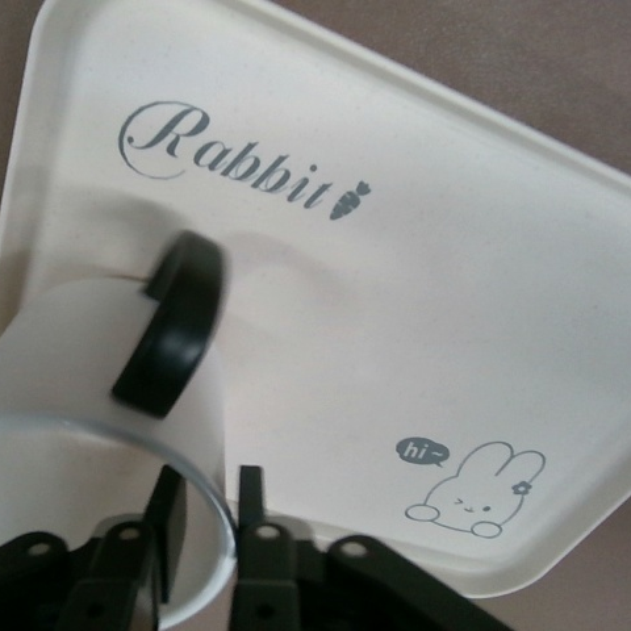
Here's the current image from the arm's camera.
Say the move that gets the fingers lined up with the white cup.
Move 0.066m to the left and 0.013m up.
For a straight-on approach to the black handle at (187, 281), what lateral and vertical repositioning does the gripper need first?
Slide 0.004m to the left and 0.075m up.
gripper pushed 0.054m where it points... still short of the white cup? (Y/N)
N
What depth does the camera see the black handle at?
Approximately 0.137m.
